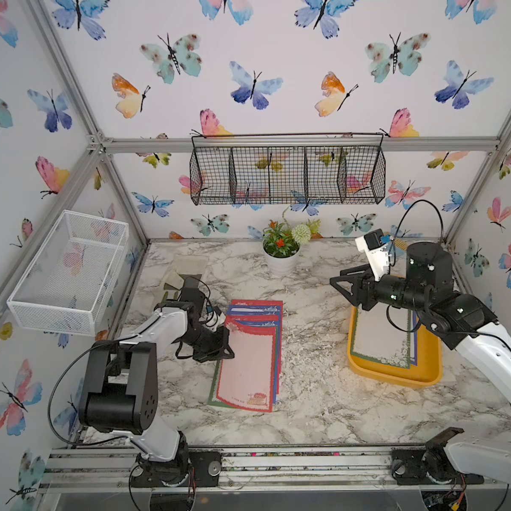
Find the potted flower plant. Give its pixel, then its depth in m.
(282, 242), 1.012 m
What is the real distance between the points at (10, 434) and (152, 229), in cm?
76.0
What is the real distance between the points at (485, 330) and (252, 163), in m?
0.761
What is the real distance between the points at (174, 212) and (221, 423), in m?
0.741
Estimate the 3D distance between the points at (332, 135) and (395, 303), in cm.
58.7
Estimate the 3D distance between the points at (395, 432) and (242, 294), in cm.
59.4
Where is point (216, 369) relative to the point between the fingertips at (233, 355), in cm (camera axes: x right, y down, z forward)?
-5.1, 4.1, 0.7
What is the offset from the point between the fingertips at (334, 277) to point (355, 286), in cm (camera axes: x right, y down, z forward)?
2.7, 1.5, -7.6
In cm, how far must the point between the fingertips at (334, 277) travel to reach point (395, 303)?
14.4
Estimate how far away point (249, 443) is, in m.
0.795
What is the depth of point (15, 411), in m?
0.690
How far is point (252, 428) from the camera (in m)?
0.816
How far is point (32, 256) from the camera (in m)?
0.650
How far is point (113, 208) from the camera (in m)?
1.076
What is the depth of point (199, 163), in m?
0.982
